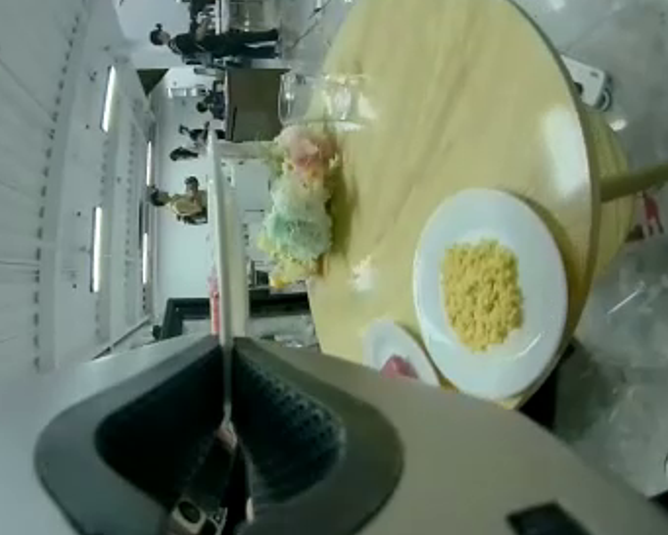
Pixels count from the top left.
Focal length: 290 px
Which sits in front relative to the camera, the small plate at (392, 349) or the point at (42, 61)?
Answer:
small plate at (392, 349)
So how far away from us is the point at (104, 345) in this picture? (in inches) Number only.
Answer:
146.4
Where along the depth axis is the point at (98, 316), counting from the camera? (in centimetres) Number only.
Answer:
367.1
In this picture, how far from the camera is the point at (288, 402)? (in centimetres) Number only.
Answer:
8.1
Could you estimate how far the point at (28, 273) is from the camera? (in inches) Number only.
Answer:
78.3
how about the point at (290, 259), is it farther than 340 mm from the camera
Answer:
Yes.
